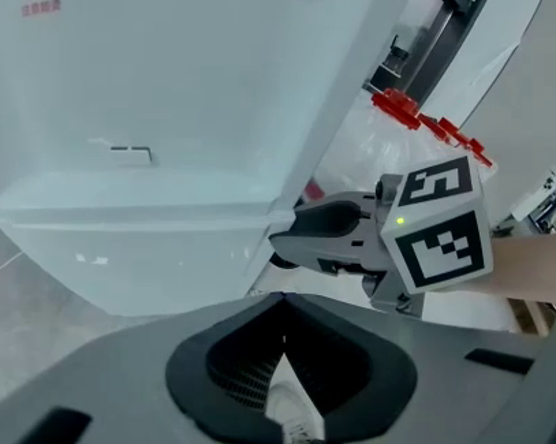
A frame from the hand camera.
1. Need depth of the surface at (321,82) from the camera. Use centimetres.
11.5 centimetres
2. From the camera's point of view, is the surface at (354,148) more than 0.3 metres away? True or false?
true
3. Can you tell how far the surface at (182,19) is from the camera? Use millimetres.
73 millimetres
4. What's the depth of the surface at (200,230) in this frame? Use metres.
0.173 metres
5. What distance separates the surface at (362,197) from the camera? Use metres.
0.213 metres
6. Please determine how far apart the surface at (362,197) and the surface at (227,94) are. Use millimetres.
168 millimetres
